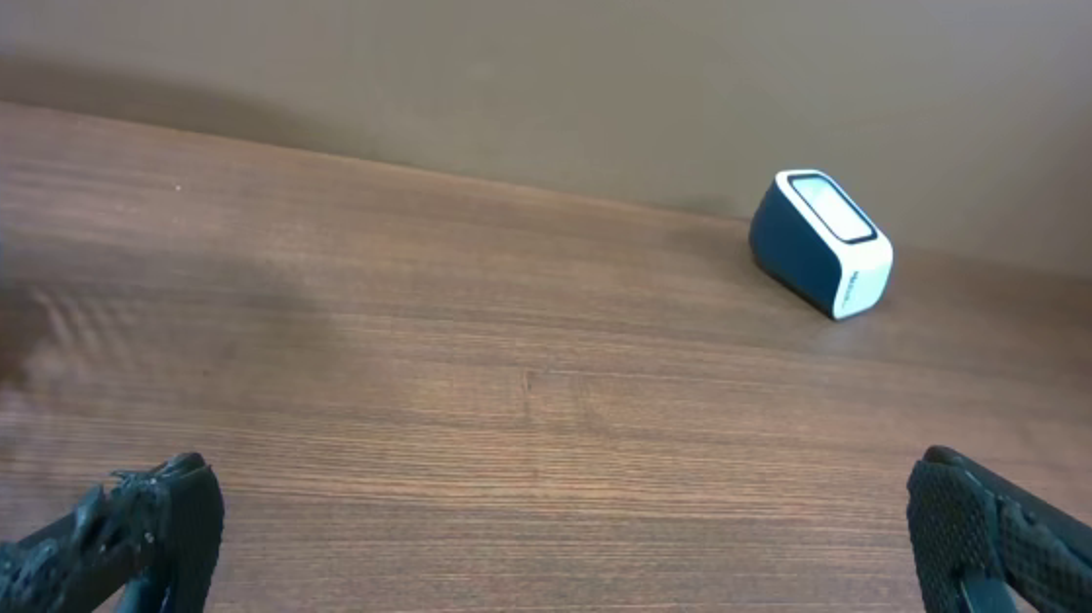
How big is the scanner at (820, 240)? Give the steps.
True span ≈ 13.4 cm
Edge pixels: (760, 199), (885, 286)
Apparent span = √((885 - 760)² + (286 - 199)²) = 152 px
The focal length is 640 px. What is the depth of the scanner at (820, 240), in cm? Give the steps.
Depth = focal length × true span / apparent span = 640 × 13.4 / 152 = 56.4 cm
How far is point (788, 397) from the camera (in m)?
0.432
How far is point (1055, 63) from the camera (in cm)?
63.9
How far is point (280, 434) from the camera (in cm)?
30.3
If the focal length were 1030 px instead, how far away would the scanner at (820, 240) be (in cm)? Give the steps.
Depth = focal length × true span / apparent span = 1030 × 13.4 / 152 = 90.8 cm
